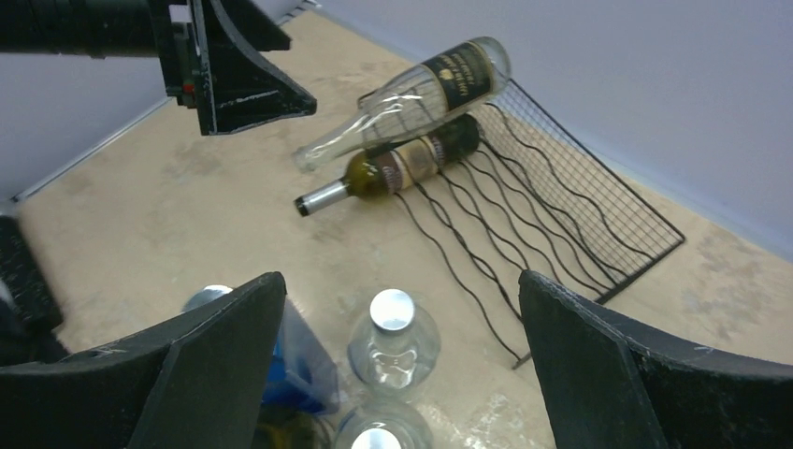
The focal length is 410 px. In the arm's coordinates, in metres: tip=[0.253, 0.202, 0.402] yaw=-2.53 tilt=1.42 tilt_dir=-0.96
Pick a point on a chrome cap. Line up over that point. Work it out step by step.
Chrome cap: at (392, 308)
Where the gripper would land: (402, 419)
Error right in the picture ≈ -0.007 m
Error up in the picture ≈ 0.060 m
Picture right, in the arm's axes = (cos(yaw), sin(yaw)) = (cos(-2.53), sin(-2.53)) = (-0.819, -0.574)
Picture up, in the arm's axes = (-sin(yaw), cos(yaw)) = (0.574, -0.819)
Move = error right * picture right + error up * picture up = -0.007 * (-0.819, -0.574) + 0.060 * (0.574, -0.819) = (0.040, -0.045) m
Goal = tip + move = (0.253, 0.202) + (0.040, -0.045) = (0.293, 0.157) m
Length of the move = sqrt(0.040^2 + (-0.045)^2) = 0.060 m
Lined up to begin with (within 0.02 m)? 0.060 >= 0.02, so no
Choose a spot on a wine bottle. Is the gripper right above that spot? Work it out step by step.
Wine bottle: at (430, 94)
Where the gripper would land: (402, 419)
Error right in the picture ≈ 0.036 m
Error up in the picture ≈ 0.356 m
Picture right, in the arm's axes = (cos(yaw), sin(yaw)) = (cos(-2.53), sin(-2.53)) = (-0.819, -0.574)
Picture up, in the arm's axes = (-sin(yaw), cos(yaw)) = (0.574, -0.819)
Move = error right * picture right + error up * picture up = 0.036 * (-0.819, -0.574) + 0.356 * (0.574, -0.819) = (0.175, -0.312) m
Goal = tip + move = (0.253, 0.202) + (0.175, -0.312) = (0.428, -0.110) m
Length of the move = sqrt(0.175^2 + (-0.312)^2) = 0.358 m
Lined up (within 0.02 m)? 0.358 >= 0.02, so no
